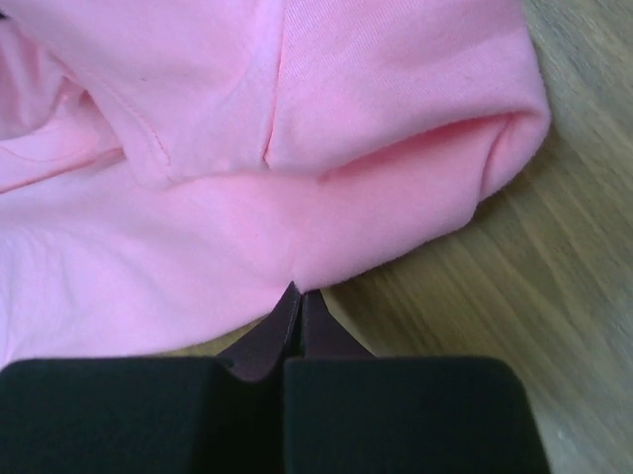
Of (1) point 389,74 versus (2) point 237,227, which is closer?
(1) point 389,74

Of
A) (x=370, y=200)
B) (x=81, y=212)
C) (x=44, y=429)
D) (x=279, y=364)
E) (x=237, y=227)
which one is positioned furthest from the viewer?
(x=81, y=212)

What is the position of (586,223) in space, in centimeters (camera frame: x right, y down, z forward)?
(7.6, -0.4, 10.9)

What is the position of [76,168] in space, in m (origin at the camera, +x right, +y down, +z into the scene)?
(-0.119, -0.035, 0.188)

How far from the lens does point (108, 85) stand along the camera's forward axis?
13.9cm

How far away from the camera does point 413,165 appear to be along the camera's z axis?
0.12m

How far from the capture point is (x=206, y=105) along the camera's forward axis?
129mm

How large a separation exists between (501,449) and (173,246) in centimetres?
16.7

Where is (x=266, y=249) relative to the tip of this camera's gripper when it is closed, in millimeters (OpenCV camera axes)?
(-14, -16, 1)

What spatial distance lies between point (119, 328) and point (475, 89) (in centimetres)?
20.3

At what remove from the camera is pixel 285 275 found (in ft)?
0.49

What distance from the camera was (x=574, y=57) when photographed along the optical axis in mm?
104

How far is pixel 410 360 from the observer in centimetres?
3.3

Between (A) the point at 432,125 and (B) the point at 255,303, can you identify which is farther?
(B) the point at 255,303

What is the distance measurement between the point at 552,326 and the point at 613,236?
0.03m

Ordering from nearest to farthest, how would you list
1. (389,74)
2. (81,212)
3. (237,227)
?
(389,74)
(237,227)
(81,212)

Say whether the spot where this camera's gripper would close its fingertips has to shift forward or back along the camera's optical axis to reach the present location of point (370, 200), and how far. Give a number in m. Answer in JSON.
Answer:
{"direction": "back", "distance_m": 0.025}

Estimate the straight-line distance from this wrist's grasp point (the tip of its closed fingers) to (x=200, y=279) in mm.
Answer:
54

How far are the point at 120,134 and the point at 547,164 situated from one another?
152 millimetres

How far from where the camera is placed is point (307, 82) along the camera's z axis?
0.10 m

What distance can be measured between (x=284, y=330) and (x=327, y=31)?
0.08 meters

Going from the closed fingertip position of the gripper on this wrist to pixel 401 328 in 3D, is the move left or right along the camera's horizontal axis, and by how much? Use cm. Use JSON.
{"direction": "right", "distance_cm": 3.6}

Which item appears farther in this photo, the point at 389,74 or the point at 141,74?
the point at 141,74

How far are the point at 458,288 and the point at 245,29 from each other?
0.347 ft

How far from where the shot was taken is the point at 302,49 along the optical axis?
10.3 cm

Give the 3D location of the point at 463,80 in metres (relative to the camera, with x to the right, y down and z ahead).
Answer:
(0.037, -0.040, 0.098)

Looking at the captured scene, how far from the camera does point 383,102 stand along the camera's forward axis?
3.94 inches
